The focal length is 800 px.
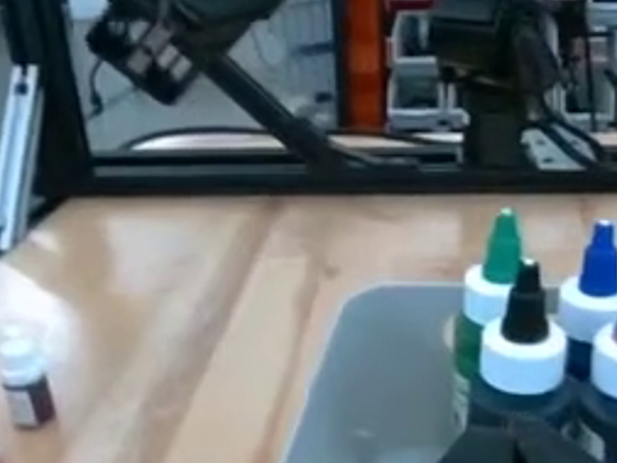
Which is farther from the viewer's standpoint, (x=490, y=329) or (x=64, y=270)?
(x=64, y=270)

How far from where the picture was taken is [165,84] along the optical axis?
449mm

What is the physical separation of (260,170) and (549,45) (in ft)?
0.85

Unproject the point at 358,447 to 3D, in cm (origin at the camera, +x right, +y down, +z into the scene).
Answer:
(2.1, 9.0, 32.8)

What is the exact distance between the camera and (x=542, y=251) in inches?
21.23

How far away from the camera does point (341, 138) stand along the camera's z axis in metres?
0.81

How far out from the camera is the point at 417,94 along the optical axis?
2278mm

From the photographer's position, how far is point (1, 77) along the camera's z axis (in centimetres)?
421.0

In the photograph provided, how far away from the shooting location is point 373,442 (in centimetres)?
33.9

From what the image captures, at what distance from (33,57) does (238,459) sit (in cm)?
42.6

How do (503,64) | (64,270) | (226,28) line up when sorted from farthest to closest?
(503,64), (64,270), (226,28)

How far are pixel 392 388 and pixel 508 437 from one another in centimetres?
24.5

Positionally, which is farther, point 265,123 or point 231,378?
point 265,123

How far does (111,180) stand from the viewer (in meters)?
0.70

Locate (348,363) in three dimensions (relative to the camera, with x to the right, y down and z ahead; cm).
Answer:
(1.7, 5.4, 32.0)

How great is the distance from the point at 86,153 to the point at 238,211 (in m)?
0.15

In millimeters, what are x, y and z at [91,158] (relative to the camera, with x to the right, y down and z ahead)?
(-179, -60, 717)

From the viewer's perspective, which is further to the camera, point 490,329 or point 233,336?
point 233,336

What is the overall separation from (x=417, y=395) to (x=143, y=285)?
25.4 cm

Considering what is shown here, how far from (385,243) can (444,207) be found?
0.09 metres

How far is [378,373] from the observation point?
33.0 centimetres

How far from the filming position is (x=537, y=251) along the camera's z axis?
0.54 meters

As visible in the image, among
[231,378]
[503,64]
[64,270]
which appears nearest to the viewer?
[231,378]
